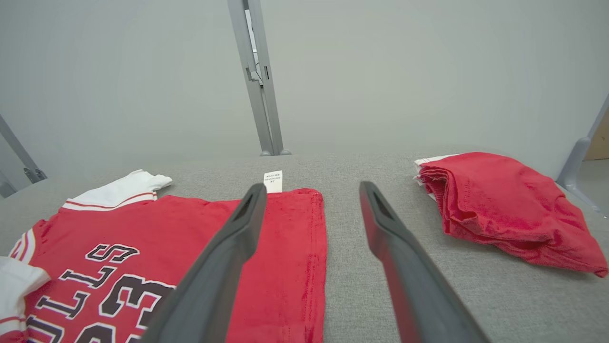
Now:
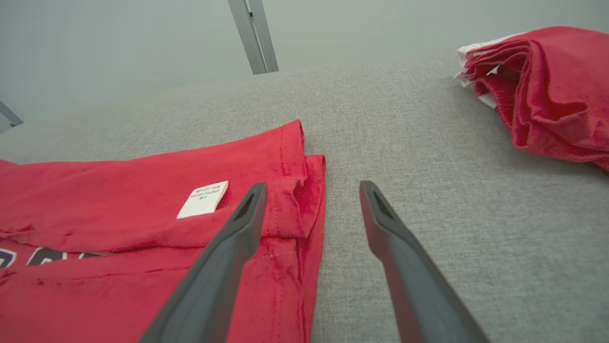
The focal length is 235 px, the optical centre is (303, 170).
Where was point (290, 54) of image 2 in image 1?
[293, 135]
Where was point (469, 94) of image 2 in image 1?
[423, 190]
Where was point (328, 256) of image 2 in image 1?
[329, 300]
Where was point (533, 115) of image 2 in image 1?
[450, 216]
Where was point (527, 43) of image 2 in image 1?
[446, 172]
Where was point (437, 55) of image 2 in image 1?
[405, 156]
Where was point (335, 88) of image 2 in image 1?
[332, 178]
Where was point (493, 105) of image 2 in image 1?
[436, 201]
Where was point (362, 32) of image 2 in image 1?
[352, 124]
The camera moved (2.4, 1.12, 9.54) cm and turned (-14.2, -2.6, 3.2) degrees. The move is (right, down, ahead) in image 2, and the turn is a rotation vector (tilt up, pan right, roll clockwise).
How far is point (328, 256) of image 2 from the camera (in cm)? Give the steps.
In image 1: (329, 300)
Lens distortion: small
Corrected for the turn = (329, 300) rotated by (14.2, 2.6, -3.2) degrees = (342, 231)
Disparity in y = 231 - 256 = -25 px
Pixels from centre = 231 - 170 = 61 px
Depth = (focal length · move down - pixels from centre · move ahead) / disparity = (235 · 1.12 - 61 · 9.54) / (-25) = (263.2 - 581.94) / (-25) = -318.74 / (-25) = 12.7 cm
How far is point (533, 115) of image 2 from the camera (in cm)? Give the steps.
In image 1: (450, 216)
Lens distortion: too large to triangulate
Depth by eye ≈ 12.9 cm
